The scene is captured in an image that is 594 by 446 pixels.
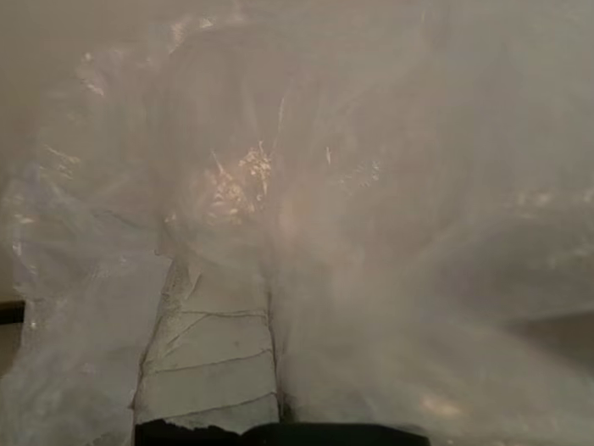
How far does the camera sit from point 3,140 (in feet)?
1.763

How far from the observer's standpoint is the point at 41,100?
505mm

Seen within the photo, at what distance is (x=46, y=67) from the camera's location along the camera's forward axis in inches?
18.87

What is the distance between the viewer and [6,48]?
456 mm

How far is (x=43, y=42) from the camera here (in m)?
0.460

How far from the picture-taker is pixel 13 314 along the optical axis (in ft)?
2.627
